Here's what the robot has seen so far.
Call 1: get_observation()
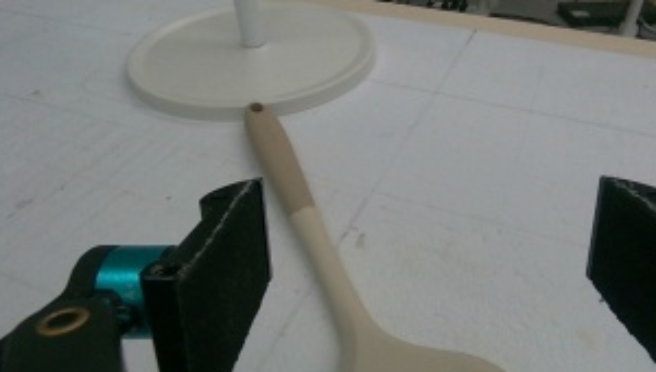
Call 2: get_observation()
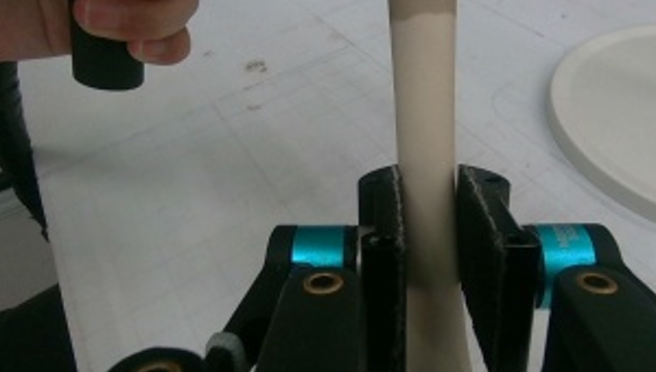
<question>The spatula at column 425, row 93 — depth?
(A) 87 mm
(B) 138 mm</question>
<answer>A</answer>
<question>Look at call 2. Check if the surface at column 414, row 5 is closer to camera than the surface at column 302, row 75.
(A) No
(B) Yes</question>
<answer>B</answer>
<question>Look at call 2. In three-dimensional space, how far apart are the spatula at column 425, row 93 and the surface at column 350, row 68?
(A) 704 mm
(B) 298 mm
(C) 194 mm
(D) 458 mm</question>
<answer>B</answer>
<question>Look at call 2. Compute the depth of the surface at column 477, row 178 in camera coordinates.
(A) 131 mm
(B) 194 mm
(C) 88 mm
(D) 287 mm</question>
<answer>C</answer>
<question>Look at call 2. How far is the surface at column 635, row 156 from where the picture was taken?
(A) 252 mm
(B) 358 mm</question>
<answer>A</answer>
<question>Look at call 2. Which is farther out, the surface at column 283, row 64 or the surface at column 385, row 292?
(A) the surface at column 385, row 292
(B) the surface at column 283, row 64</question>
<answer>B</answer>
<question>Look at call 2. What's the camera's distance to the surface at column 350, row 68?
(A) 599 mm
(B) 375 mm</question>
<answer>B</answer>
